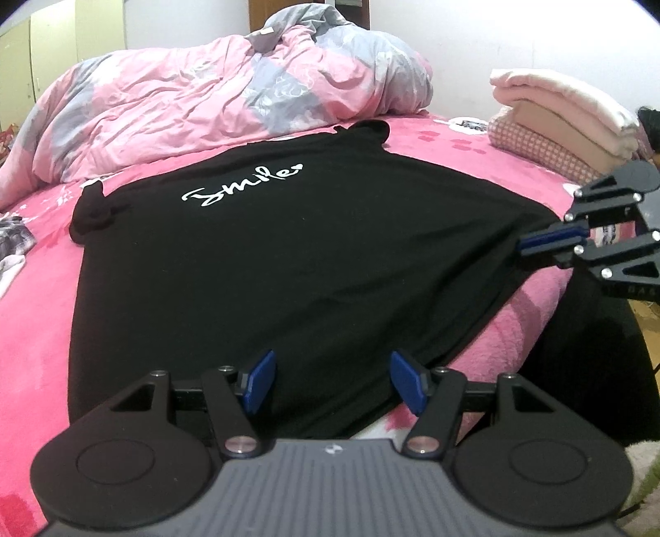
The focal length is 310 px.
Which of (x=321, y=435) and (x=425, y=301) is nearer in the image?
(x=321, y=435)

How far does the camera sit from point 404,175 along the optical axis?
360mm

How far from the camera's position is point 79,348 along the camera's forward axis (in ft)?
0.50

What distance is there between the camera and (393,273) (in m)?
0.21

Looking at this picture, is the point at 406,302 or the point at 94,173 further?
the point at 94,173

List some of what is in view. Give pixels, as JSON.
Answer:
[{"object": "pink bed", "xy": [33, 314]}]

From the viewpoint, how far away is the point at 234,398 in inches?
3.23

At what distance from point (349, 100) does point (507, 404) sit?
73.3 cm

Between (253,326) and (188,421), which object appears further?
(253,326)

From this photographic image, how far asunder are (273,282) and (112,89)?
34.28 inches

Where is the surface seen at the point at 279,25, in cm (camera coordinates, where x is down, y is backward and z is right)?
(-75.6, -66.4, -15.9)

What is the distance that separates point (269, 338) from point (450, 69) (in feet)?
5.71

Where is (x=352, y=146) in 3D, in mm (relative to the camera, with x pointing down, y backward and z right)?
(-212, -456, 30)

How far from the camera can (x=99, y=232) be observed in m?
0.30

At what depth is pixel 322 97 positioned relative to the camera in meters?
0.60

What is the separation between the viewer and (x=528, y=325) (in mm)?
199

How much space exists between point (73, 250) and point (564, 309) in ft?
1.84

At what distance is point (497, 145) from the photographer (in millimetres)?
529
